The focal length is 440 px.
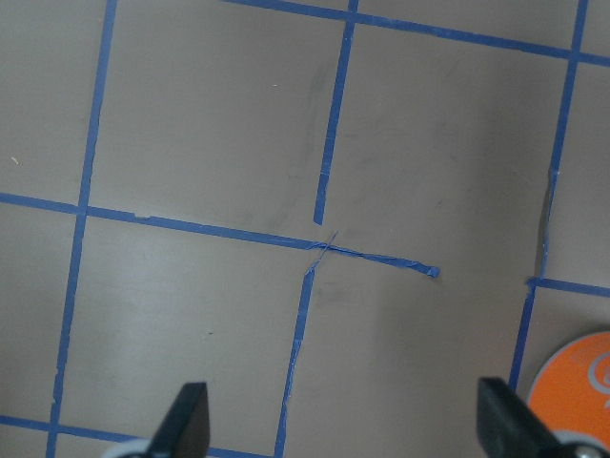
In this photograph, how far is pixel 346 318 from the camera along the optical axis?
0.47 meters

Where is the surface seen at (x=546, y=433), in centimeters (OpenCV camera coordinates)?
(6.1, 5.1, 11.1)

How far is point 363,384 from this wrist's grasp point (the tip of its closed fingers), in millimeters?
334

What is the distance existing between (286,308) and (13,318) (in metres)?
0.29

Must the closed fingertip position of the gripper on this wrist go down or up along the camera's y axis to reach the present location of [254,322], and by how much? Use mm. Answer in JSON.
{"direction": "down", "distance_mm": 40}

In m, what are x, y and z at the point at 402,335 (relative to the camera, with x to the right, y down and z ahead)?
(0.103, 0.111, 0.471)

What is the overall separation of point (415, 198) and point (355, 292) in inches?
4.59

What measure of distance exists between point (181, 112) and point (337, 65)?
168 millimetres

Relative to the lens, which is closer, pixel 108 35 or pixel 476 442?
pixel 108 35

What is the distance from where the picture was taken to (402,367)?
47.3 cm

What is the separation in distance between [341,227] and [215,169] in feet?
0.47

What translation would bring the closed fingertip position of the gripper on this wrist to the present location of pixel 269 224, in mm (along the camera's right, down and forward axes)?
(-51, -64, 302)

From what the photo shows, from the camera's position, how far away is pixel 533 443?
4.33 inches

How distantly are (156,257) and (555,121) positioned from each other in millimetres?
439

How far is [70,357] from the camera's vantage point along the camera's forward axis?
468 mm

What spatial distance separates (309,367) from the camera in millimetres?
472

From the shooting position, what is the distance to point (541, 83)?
0.46 m

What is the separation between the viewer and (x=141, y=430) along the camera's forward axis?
47.4 centimetres

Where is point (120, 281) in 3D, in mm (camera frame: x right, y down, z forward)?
(-195, 54, 464)

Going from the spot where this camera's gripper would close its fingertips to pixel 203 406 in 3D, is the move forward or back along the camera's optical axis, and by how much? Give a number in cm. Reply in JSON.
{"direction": "back", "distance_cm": 2.0}

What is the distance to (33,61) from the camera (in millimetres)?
450

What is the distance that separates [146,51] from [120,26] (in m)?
0.04

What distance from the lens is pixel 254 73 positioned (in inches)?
17.85
